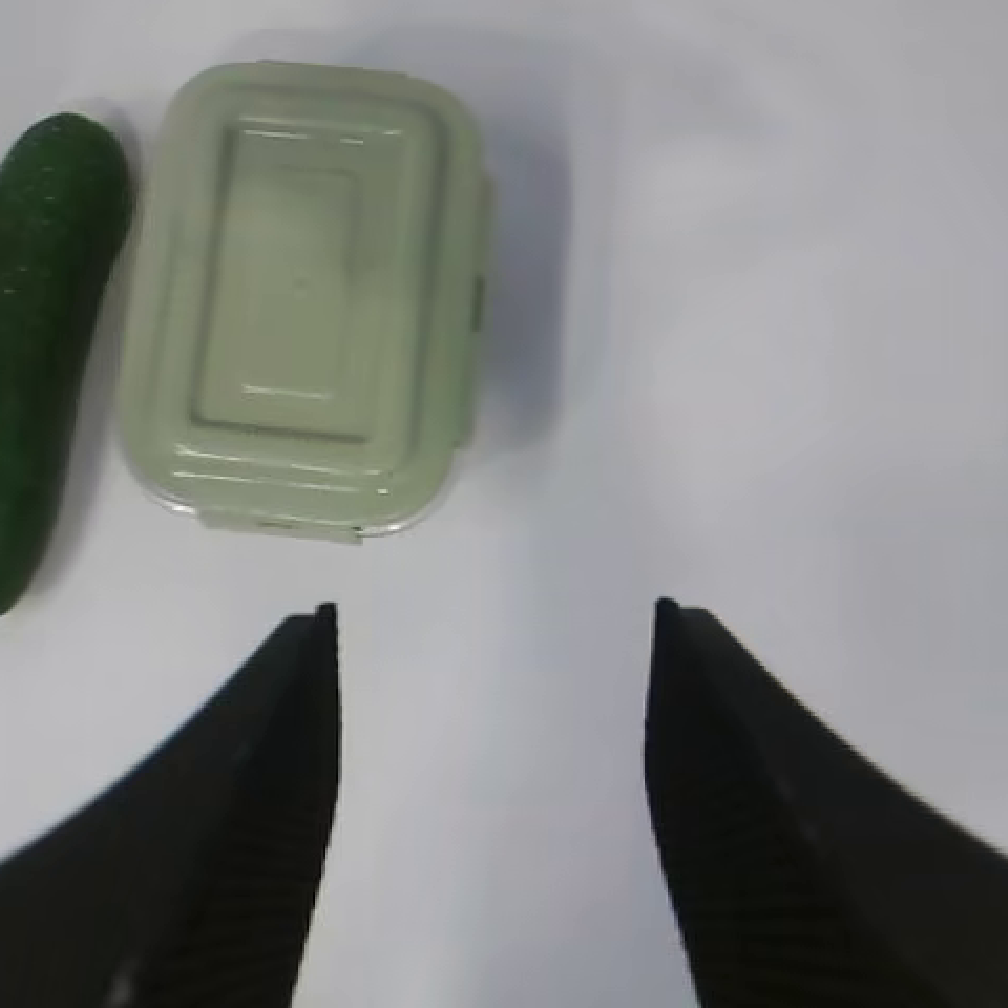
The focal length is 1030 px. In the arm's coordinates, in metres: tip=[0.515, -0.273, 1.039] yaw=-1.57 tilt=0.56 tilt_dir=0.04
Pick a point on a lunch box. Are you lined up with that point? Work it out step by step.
Lunch box: at (305, 295)
Where the gripper would land: (497, 632)
Offset right in the picture ≈ -0.057 m
Offset up in the picture ≈ 0.102 m
Picture right, in the arm's axes = (cos(yaw), sin(yaw)) = (cos(-1.57), sin(-1.57)) = (0.001, -1.000)
Picture up, in the arm's axes = (-sin(yaw), cos(yaw)) = (1.000, 0.001)
Move = offset right × picture right + offset up × picture up = -0.057 × (0.001, -1.000) + 0.102 × (1.000, 0.001) = (0.102, 0.057) m
New position = tip + move = (0.515, -0.273) + (0.102, 0.057) = (0.617, -0.216) m
Distance to move = √(0.102² + 0.057²) = 0.117 m
Lined up (within 0.02 m)? 0.117 ≥ 0.02, so no
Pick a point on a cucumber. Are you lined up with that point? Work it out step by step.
Cucumber: at (22, 358)
Where the gripper would land: (497, 632)
Offset right in the picture ≈ -0.151 m
Offset up in the picture ≈ 0.089 m
Picture right, in the arm's axes = (cos(yaw), sin(yaw)) = (cos(-1.57), sin(-1.57)) = (0.001, -1.000)
Picture up, in the arm's axes = (-sin(yaw), cos(yaw)) = (1.000, 0.001)
Move = offset right × picture right + offset up × picture up = -0.151 × (0.001, -1.000) + 0.089 × (1.000, 0.001) = (0.089, 0.151) m
New position = tip + move = (0.515, -0.273) + (0.089, 0.151) = (0.604, -0.122) m
Distance to move = √(0.089² + 0.151²) = 0.175 m
Lined up (within 0.02 m)? 0.175 ≥ 0.02, so no
